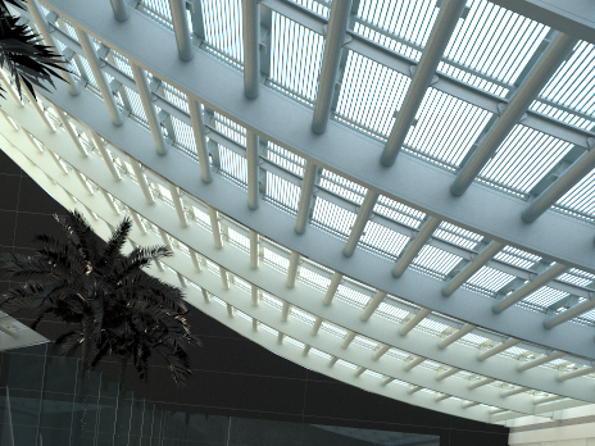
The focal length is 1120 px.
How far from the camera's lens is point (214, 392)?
38261 millimetres

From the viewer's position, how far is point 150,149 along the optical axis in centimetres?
2060

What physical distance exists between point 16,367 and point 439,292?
861cm

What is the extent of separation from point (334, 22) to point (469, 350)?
16.3 m

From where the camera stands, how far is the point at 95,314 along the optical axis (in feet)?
83.2

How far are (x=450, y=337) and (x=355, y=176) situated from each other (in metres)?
10.9

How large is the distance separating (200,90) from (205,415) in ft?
77.9

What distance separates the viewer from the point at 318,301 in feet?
86.1

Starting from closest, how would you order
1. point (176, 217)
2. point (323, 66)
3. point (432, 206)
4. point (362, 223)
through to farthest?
point (323, 66) < point (432, 206) < point (362, 223) < point (176, 217)

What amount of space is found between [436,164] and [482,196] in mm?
717

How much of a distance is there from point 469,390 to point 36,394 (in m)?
18.6

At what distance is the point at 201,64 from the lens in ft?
47.8

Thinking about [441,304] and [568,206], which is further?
[441,304]

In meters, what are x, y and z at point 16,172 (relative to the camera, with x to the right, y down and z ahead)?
(-9.84, -1.72, 39.67)

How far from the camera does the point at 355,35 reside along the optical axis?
37.9 ft

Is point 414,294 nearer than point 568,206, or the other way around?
point 568,206

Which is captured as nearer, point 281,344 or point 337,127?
point 337,127

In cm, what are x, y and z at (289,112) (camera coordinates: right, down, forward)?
(-11, -136, 1448)

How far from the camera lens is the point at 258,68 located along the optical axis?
44.5 ft

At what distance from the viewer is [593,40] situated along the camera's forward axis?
8495 millimetres

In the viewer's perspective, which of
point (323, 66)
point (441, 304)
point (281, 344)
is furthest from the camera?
point (281, 344)

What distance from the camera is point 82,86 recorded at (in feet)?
68.2

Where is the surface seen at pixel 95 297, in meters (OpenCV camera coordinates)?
(-4.89, 1.82, 27.06)
